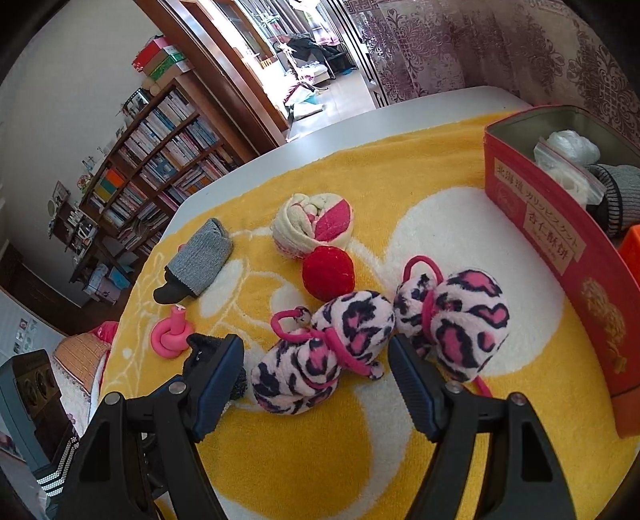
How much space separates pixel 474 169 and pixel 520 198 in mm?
82

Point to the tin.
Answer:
(560, 256)

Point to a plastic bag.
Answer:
(564, 160)

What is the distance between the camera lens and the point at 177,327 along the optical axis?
0.214 m

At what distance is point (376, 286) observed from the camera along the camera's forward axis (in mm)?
170

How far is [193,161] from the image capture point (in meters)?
1.343

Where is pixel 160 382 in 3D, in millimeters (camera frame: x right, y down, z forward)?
(-175, 124, 219)

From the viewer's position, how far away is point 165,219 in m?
1.713

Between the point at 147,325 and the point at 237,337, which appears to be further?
the point at 147,325

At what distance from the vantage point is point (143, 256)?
6.754 feet

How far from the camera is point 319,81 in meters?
2.970

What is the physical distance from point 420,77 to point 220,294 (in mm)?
489

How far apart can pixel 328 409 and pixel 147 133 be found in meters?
1.789

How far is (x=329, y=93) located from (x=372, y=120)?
339.8cm

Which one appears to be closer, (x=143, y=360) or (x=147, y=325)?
(x=143, y=360)

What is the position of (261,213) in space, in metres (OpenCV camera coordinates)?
(-0.069, -0.076, 0.303)

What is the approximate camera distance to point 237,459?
0.445ft

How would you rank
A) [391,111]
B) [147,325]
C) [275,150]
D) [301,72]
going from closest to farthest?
[147,325]
[391,111]
[275,150]
[301,72]

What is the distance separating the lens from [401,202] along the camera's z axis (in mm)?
205
